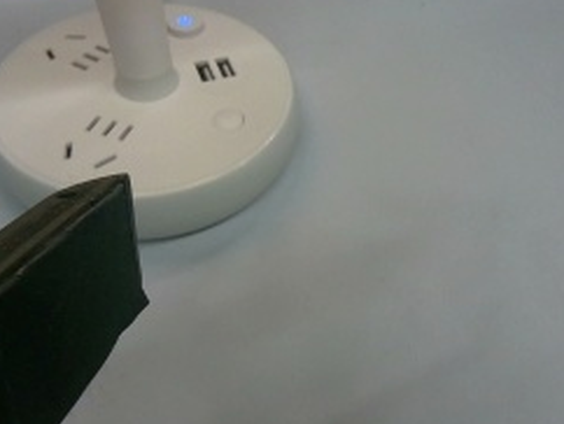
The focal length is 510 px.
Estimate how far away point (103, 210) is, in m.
0.077
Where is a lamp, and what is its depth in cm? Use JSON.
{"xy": [141, 110], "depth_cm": 18.5}
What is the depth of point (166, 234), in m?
0.177
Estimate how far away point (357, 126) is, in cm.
23.5
